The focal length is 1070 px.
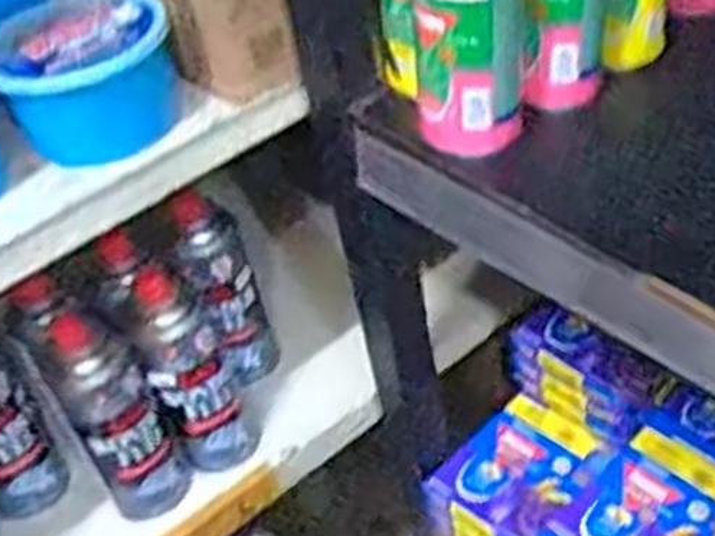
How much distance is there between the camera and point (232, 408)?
0.901m

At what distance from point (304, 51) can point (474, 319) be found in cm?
36.8

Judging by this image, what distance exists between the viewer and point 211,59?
0.713 meters

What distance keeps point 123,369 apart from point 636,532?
41.8 cm

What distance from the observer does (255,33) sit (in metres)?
0.714

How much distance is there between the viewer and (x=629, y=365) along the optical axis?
35.93 inches

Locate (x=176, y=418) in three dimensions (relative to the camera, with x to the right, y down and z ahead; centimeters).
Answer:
(-14.0, 12.0, 86.7)

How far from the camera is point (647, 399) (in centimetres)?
90.6

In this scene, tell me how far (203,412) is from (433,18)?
404 mm

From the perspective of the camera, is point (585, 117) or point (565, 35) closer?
point (565, 35)

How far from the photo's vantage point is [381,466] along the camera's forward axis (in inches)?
49.06

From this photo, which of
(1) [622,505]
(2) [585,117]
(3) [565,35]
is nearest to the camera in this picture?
(3) [565,35]

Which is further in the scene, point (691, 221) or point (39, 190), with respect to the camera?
point (691, 221)

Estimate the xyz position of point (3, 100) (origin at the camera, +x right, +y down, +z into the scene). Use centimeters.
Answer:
(-20.9, -10.0, 68.4)

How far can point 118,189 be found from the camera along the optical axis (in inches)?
27.79

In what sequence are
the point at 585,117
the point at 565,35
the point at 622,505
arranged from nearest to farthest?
the point at 565,35, the point at 585,117, the point at 622,505

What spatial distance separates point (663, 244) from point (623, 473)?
206 millimetres

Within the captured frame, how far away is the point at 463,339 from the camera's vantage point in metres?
1.012

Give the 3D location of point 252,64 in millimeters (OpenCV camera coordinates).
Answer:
(-65, -132, 720)

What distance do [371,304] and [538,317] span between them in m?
0.204

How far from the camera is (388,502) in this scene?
1.256 metres

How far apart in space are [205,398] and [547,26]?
0.411 metres
